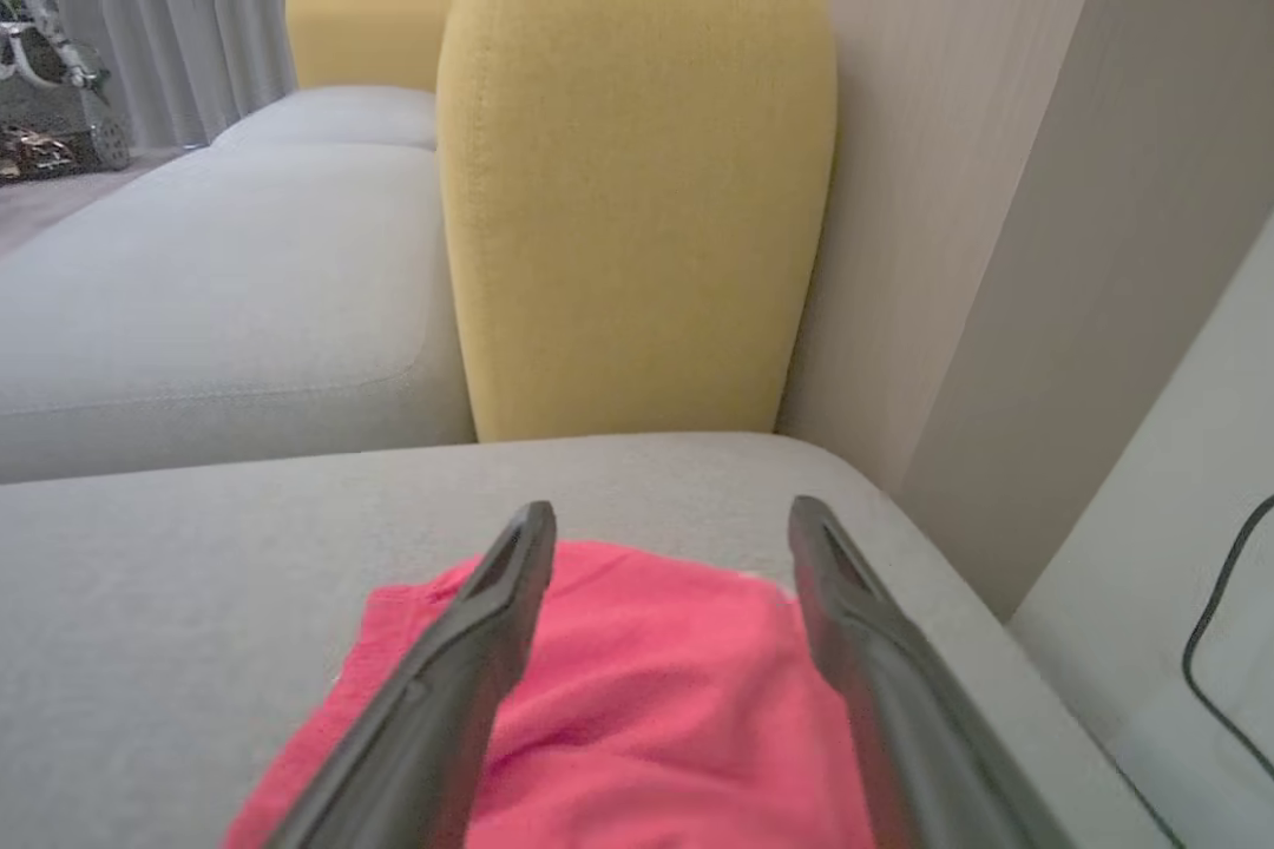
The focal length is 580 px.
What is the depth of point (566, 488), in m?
0.367
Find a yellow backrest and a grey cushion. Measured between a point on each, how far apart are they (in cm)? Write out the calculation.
Yellow backrest: at (639, 110), depth ≈ 39.3 cm
Grey cushion: at (136, 603), depth ≈ 25.4 cm
Offset across the image ≈ 37.9 cm
Depth offset = 39.3 - 25.4 = 13.9 cm
Distance = √(offset across the image² + depth offset²) = √(37.9² + 13.9²) = 40.4 cm
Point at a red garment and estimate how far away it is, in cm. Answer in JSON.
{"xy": [670, 741], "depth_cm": 15.6}
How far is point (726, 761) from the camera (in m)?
0.156
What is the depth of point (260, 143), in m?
1.259
